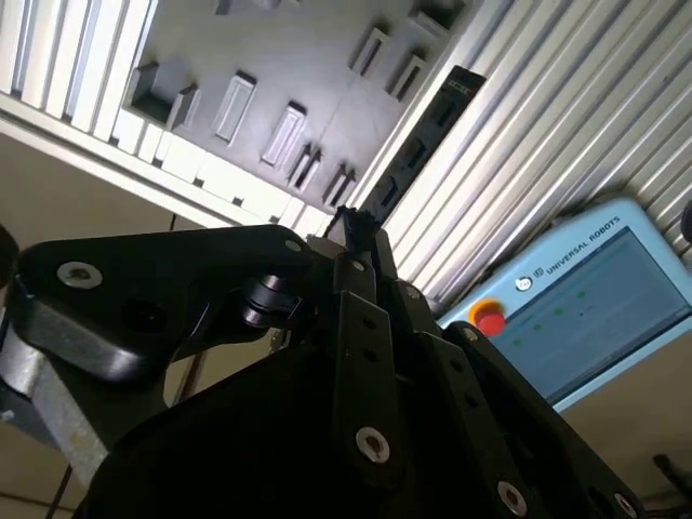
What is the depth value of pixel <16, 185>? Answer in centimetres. 39.8
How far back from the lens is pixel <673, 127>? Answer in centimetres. 38.6
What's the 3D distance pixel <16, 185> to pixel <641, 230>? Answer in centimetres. 59.2
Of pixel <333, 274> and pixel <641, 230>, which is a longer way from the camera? pixel <641, 230>
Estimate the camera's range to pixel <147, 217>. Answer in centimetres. 42.0
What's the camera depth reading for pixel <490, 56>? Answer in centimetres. 35.3
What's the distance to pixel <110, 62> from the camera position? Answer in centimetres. 34.6
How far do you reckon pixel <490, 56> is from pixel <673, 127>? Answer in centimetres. 18.8
